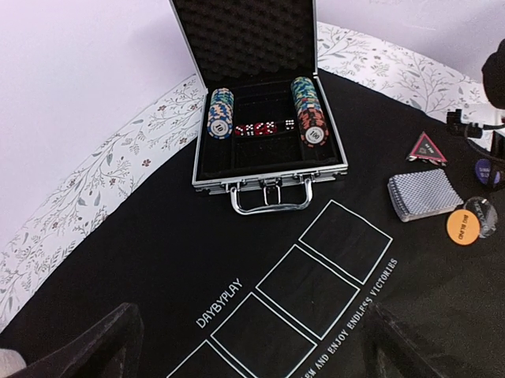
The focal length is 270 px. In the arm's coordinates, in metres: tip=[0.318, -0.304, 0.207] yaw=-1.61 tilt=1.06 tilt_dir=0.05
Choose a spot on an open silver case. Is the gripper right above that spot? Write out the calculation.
Open silver case: at (268, 168)
Spot straight below the gripper: (279, 339)
Gap right in the image ≈ -0.003 m
Gap up in the image ≈ 0.199 m
Image right, in the arm's axes = (cos(yaw), sin(yaw)) = (cos(-1.61), sin(-1.61)) = (-0.039, -0.999)
Image up, in the arm's axes = (-sin(yaw), cos(yaw)) = (0.999, -0.039)
Move = gap right × image right + gap up × image up = -0.003 × (-0.039, -0.999) + 0.199 × (0.999, -0.039) = (0.199, -0.005) m
New position = tip + move = (0.318, -0.304) + (0.199, -0.005) = (0.517, -0.309) m
Length of the move = √(0.199² + (-0.005)²) = 0.199 m
Lined up (within 0.02 m)? 0.199 ≥ 0.02, so no
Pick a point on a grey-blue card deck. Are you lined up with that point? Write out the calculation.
Grey-blue card deck: at (425, 193)
Spot straight below the gripper: (279, 339)
Gap right in the image ≈ 0.197 m
Gap up in the image ≈ 0.148 m
Image right, in the arm's axes = (cos(yaw), sin(yaw)) = (cos(-1.61), sin(-1.61)) = (-0.039, -0.999)
Image up, in the arm's axes = (-sin(yaw), cos(yaw)) = (0.999, -0.039)
Move = gap right × image right + gap up × image up = 0.197 × (-0.039, -0.999) + 0.148 × (0.999, -0.039) = (0.140, -0.203) m
New position = tip + move = (0.318, -0.304) + (0.140, -0.203) = (0.458, -0.507) m
Length of the move = √(0.140² + (-0.203)²) = 0.247 m
Lined up (within 0.02 m)? 0.247 ≥ 0.02, so no
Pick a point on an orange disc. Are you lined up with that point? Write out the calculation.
Orange disc: at (463, 227)
Spot straight below the gripper: (279, 339)
Gap right in the image ≈ 0.251 m
Gap up in the image ≈ 0.101 m
Image right, in the arm's axes = (cos(yaw), sin(yaw)) = (cos(-1.61), sin(-1.61)) = (-0.039, -0.999)
Image up, in the arm's axes = (-sin(yaw), cos(yaw)) = (0.999, -0.039)
Move = gap right × image right + gap up × image up = 0.251 × (-0.039, -0.999) + 0.101 × (0.999, -0.039) = (0.091, -0.255) m
New position = tip + move = (0.318, -0.304) + (0.091, -0.255) = (0.409, -0.559) m
Length of the move = √(0.091² + (-0.255)²) = 0.271 m
Lined up (within 0.02 m)? 0.271 ≥ 0.02, so no
